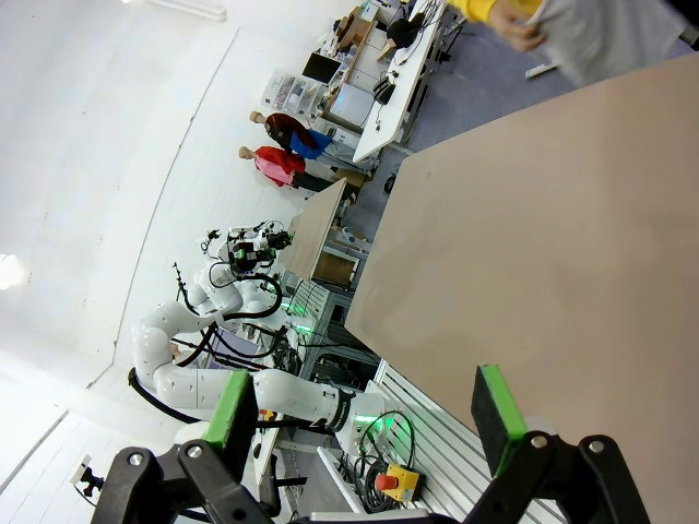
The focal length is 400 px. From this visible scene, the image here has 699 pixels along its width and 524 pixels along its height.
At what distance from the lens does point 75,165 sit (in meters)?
4.075

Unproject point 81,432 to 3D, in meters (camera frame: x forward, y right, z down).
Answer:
(2.894, -2.526, 1.549)

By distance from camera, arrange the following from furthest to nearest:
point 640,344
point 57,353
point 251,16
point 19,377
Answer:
point 251,16 > point 57,353 > point 19,377 > point 640,344

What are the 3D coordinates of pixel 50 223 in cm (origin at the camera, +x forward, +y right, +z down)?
(400.9, -380.1, -55.9)

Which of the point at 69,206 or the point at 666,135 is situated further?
the point at 69,206

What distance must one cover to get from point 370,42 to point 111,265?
4.229m

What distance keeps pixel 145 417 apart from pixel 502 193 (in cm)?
435.6

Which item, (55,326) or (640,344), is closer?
(640,344)

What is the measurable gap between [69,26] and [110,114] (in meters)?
1.536

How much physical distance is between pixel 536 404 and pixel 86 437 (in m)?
3.875

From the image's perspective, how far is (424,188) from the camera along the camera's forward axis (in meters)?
1.054

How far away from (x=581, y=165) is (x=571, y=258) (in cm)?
15.3

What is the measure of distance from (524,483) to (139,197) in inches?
208.36

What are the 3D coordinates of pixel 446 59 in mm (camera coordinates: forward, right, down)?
(3461, 928, -2034)

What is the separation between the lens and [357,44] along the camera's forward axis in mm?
4237

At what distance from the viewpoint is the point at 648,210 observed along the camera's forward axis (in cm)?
39.2

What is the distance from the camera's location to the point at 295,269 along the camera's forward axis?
8.510ft

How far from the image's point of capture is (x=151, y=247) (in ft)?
15.325

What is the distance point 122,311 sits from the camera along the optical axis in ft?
14.876

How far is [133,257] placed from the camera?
14.957ft

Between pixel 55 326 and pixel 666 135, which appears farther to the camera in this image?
pixel 55 326

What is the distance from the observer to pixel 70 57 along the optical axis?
3.747 metres

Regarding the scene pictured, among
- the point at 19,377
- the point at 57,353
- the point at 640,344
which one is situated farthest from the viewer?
the point at 57,353
